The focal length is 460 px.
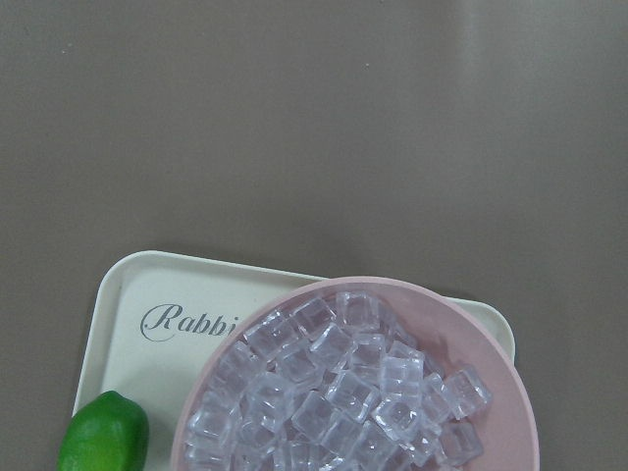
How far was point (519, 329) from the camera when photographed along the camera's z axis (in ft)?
1.189

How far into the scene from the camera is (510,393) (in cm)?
25.8

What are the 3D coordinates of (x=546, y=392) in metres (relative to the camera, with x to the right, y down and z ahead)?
(0.183, 0.122, 0.360)

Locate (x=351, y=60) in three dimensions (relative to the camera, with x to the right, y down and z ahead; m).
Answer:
(0.030, -0.142, 0.365)

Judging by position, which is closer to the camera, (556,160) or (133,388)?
(133,388)

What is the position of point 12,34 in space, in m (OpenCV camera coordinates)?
(-0.221, -0.149, 0.331)

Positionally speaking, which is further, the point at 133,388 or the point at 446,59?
the point at 446,59

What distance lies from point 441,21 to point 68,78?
0.296 meters

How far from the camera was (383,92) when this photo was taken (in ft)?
1.200

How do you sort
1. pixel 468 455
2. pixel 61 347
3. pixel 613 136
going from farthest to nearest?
pixel 613 136 > pixel 61 347 > pixel 468 455

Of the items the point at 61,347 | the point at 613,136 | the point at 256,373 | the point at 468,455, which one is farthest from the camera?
the point at 613,136

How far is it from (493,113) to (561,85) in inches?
2.75

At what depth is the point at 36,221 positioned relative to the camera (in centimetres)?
32.1

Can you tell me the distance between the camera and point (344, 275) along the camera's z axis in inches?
13.70

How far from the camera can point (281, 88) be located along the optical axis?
355mm

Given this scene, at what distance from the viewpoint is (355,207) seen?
0.354 meters

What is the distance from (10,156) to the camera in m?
0.323

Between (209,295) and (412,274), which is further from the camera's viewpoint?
(412,274)

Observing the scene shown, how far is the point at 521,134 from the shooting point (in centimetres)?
37.9

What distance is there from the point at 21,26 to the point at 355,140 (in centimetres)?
26.1

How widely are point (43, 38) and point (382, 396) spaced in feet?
1.134

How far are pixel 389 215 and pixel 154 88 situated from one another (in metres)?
0.202

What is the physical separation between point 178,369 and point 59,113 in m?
0.204
